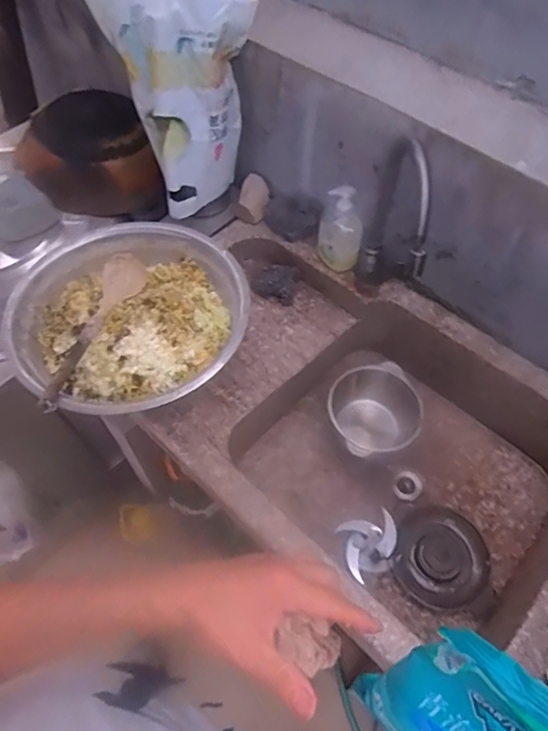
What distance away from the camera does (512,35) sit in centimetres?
73.5

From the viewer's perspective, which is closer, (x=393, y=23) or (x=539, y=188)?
(x=539, y=188)

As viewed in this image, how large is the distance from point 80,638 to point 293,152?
3.033 feet

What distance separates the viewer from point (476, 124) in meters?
0.75

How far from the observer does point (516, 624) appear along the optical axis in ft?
2.27

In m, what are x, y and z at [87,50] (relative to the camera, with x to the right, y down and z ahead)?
(-0.521, -0.879, 1.396)

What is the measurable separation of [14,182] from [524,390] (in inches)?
43.55

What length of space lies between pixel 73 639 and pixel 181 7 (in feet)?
2.84

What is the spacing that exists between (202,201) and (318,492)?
25.40 inches

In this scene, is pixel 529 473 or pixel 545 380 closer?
pixel 545 380

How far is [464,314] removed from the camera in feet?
3.19

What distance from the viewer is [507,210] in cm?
76.0

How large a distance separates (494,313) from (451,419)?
9.80 inches

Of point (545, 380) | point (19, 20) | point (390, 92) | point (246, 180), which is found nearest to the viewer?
point (390, 92)

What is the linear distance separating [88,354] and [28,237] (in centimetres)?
37.9

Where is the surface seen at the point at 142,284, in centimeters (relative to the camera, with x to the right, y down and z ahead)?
(-24.3, -14.9, 92.9)

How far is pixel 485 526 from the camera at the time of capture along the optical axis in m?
0.94

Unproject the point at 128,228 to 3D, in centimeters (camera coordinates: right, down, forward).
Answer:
(-27.6, -26.0, 95.6)

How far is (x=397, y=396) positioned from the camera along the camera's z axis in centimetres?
99.7

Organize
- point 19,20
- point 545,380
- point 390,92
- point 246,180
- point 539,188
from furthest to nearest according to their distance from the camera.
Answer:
point 19,20 > point 246,180 > point 545,380 > point 390,92 > point 539,188

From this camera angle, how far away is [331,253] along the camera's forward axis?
1.01 m

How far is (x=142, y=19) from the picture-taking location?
2.593 ft
